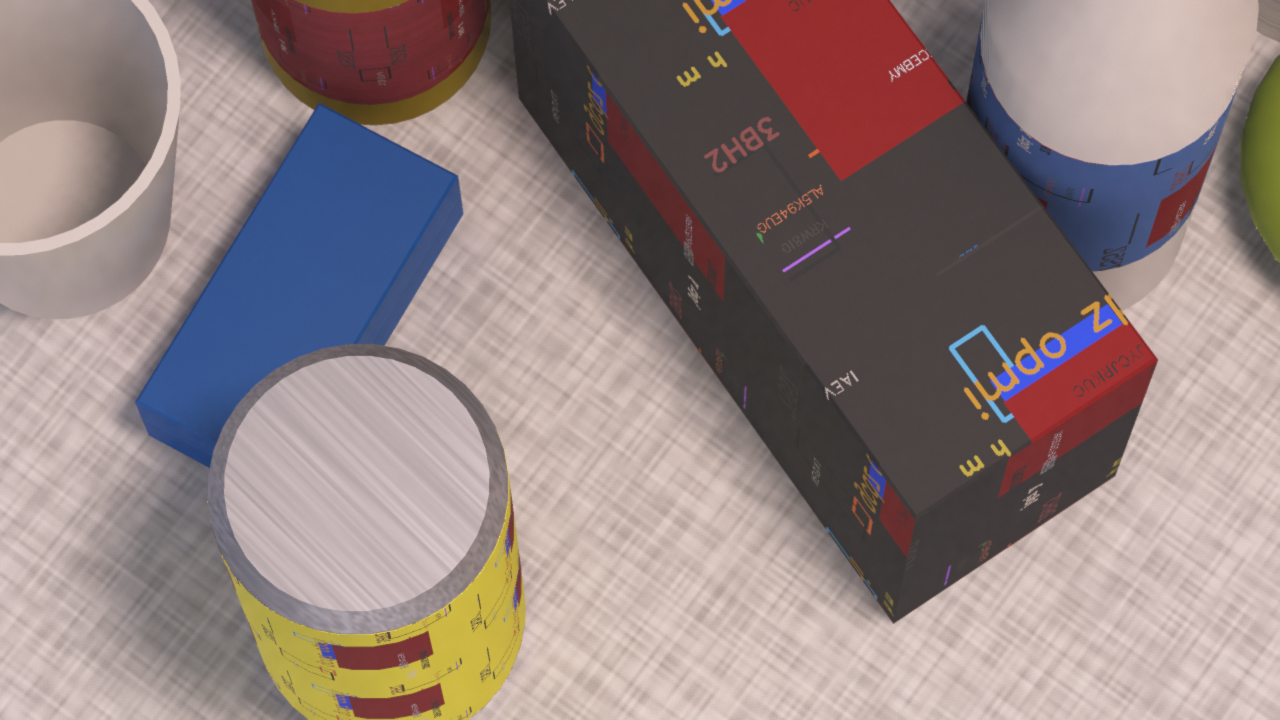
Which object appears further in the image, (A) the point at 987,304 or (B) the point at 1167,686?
(B) the point at 1167,686

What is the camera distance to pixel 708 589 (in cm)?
104.1

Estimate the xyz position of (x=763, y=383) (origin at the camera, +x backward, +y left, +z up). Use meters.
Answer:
(-1.009, -0.029, -0.006)

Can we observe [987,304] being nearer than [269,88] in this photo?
Yes

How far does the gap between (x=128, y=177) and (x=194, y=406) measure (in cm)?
7.6

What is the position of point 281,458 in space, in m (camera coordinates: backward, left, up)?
(-0.925, 0.078, -0.022)

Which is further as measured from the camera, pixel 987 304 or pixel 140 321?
pixel 140 321

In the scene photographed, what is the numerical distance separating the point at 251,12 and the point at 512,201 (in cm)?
8.5

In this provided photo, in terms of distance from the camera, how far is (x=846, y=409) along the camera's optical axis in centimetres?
95.2

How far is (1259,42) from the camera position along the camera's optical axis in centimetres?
108.3

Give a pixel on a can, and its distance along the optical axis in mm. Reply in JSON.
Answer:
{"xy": [371, 536], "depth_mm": 919}

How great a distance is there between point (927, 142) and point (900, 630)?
5.27 inches

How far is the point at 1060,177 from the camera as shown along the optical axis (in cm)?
96.5

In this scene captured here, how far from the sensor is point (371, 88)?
1053 mm

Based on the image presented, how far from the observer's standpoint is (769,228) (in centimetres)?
96.5

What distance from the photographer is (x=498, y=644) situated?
993 mm

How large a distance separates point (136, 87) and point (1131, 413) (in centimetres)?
25.5

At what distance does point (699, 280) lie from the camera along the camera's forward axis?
100.6 centimetres
